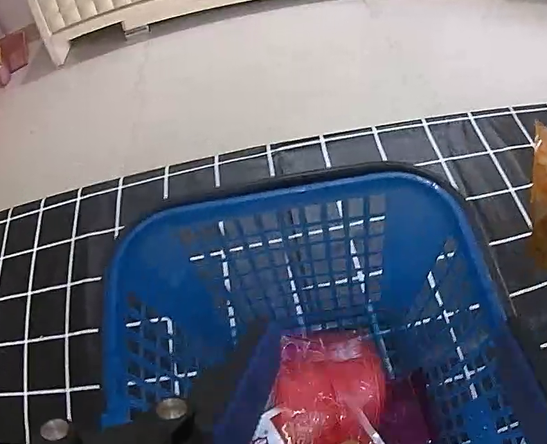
Camera distance of the point at <377, 329>? Use centimetres. Just the number. Answer: 28.4
which of the point at <309, 106> and the point at <117, 75> does the camera see from farther away Answer: point at <117, 75>
Compared to the point at <392, 109>, how much farther from the lens is the point at <147, 72>? Use centimetres. Just the number. Answer: 22.5
How far is the point at <147, 72> located from the point at <377, 329>? Use centimetres. Just the number. Answer: 117.2
